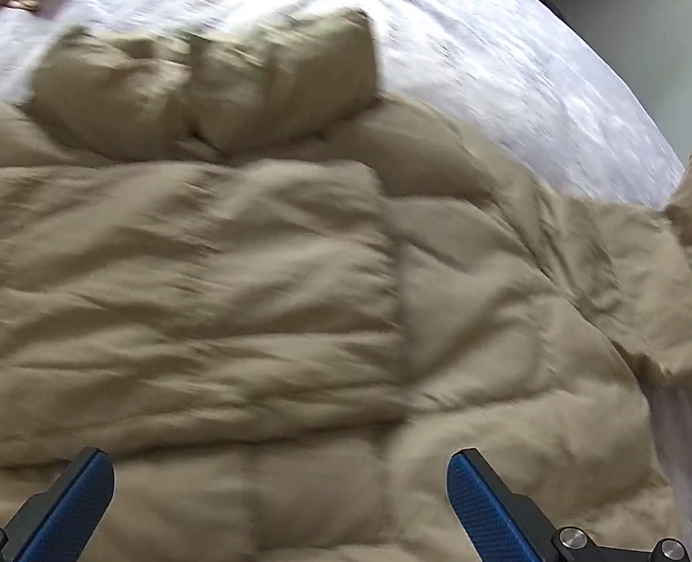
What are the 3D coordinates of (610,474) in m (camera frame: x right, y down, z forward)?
(0.166, 0.106, 0.187)

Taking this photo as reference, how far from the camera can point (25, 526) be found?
5.2 centimetres

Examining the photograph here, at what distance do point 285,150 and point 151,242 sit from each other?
3.86 inches

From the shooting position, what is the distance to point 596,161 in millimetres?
397

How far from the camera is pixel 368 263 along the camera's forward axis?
0.203 meters

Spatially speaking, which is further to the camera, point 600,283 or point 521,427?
point 600,283

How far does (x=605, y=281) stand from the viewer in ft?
0.880

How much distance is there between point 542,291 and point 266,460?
198 millimetres

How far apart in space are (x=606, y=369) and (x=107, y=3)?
2.090 ft

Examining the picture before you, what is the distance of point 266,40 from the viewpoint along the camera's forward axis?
233mm

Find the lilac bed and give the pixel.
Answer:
(505, 49)

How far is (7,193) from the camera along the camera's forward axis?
160 millimetres

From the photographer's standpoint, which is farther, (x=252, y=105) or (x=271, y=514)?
(x=252, y=105)

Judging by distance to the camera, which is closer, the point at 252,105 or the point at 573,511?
the point at 573,511

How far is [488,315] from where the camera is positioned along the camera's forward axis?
0.225 m

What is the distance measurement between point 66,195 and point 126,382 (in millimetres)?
107

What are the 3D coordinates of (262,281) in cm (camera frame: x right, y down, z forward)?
(-3.8, 0.0, 18.3)

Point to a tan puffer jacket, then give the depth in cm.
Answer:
[249, 307], 17.5 cm

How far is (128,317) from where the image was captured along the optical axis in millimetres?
156
